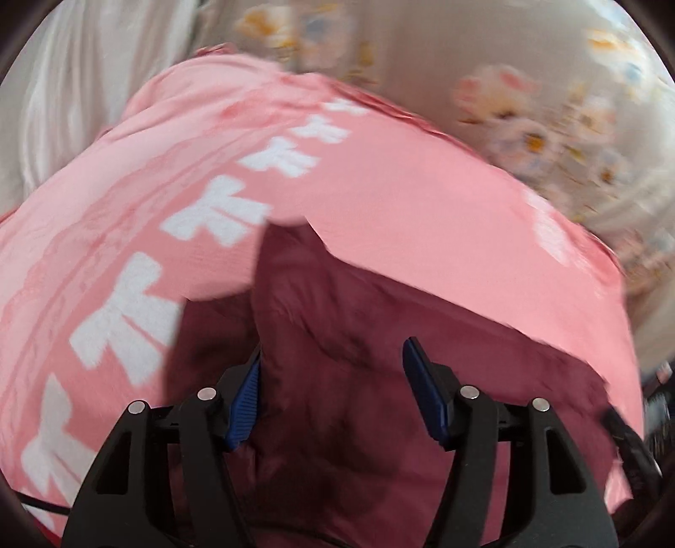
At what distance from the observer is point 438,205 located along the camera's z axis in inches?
14.88

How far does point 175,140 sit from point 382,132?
394mm

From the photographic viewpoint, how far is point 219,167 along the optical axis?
0.926ft

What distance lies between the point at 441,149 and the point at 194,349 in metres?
0.598

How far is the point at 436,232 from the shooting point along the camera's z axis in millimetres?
333

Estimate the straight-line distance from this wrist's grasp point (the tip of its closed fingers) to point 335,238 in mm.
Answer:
154

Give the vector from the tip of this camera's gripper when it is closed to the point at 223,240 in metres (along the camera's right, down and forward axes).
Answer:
(-0.102, -0.064, 0.087)

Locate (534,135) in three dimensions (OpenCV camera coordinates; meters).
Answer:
(0.508, -0.354, 0.451)

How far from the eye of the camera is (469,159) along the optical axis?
53.7cm

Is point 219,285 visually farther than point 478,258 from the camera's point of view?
No

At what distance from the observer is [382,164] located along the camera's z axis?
40.2cm

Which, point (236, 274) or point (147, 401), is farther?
point (236, 274)

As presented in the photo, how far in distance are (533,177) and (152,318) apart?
2.930 ft

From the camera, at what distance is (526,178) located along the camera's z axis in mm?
586

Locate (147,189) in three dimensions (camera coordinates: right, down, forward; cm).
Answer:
(-21.6, -9.5, 22.6)

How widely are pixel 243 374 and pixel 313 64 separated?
2.316 feet

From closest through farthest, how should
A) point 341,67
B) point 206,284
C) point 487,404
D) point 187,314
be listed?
point 487,404
point 187,314
point 206,284
point 341,67

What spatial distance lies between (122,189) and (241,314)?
0.738 ft

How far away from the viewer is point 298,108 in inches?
17.49

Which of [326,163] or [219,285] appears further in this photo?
[326,163]

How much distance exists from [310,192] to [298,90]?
0.351 metres

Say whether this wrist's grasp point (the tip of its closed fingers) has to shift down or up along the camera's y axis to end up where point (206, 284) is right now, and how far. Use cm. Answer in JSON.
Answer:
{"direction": "up", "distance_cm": 2.6}

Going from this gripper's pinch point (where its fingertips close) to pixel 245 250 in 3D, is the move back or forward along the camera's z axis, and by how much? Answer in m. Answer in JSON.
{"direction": "forward", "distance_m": 0.089}

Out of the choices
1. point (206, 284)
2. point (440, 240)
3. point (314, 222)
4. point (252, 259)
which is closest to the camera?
point (206, 284)

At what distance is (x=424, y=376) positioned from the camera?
0.275ft

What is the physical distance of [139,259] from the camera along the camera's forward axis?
177mm

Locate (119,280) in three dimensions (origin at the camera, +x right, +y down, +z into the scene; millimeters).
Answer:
(-180, 6, 159)
